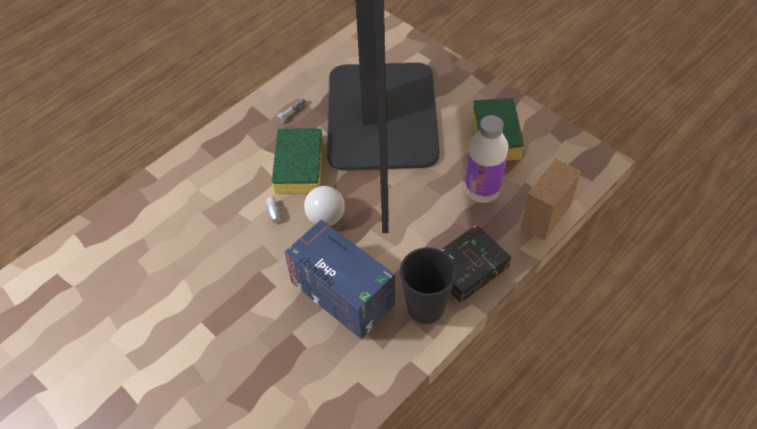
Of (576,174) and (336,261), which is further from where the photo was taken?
(576,174)

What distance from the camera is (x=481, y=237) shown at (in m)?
1.035

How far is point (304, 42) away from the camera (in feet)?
7.219

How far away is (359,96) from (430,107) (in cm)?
11.6

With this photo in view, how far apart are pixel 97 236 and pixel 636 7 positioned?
1.769 metres

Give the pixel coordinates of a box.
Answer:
(341,278)

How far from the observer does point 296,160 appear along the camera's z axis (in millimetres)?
1121

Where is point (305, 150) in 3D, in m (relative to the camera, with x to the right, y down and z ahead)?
(-0.108, -0.095, 1.131)

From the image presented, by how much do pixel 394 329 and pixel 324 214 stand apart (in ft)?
0.608

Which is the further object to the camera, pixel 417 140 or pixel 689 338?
pixel 689 338

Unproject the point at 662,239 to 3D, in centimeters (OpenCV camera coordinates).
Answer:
(66.2, 5.7, 177.8)

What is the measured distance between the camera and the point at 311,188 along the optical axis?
3.641 feet

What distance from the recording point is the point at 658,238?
1.780 m

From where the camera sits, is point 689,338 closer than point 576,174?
No

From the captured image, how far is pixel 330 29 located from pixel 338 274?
4.672ft

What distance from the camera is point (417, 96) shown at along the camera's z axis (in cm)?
121.8

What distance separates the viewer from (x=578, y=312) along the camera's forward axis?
167.2 cm

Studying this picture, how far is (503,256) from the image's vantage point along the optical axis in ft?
3.332
